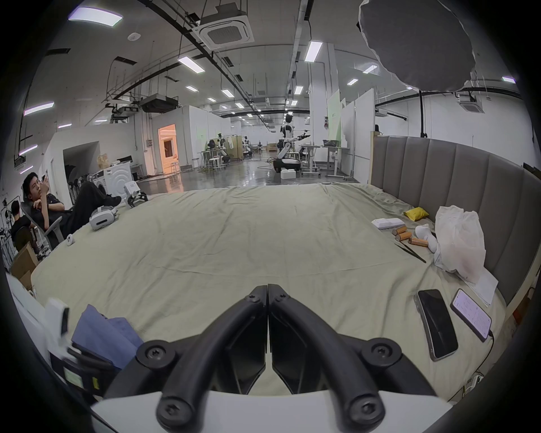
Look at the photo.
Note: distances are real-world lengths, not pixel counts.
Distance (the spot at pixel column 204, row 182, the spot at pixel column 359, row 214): 3.997 meters
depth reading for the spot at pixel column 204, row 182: 3.875 meters
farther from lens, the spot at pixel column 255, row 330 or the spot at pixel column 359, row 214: The spot at pixel column 359, row 214
